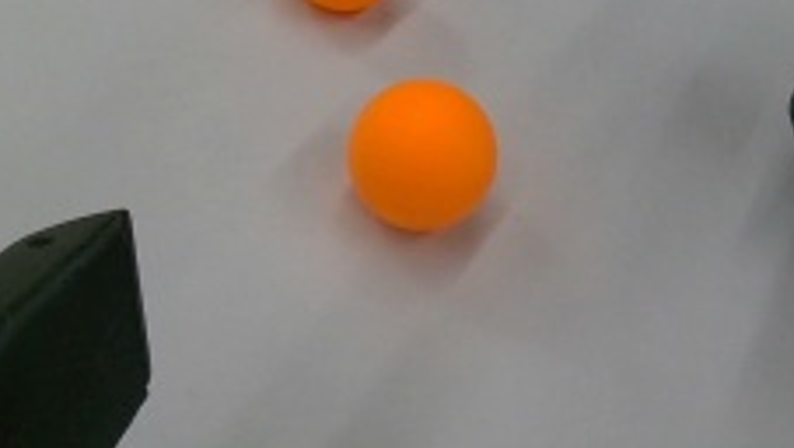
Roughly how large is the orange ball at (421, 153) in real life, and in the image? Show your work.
Physical size ≈ 3.9 cm
Edges: (421, 82), (421, 232)
Size in pixels = 232 - 82 = 150 px
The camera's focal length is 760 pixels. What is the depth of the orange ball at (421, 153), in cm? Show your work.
Depth = focal length * physical size / size in pixels = 760 * 3.9 / 150 = 19.8 cm
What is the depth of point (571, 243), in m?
0.225
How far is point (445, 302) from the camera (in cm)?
20.5
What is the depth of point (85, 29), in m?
0.234
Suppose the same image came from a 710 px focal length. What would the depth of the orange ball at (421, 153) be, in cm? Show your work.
Depth = focal length * physical size / size in pixels = 710 * 3.9 / 150 = 18.5 cm
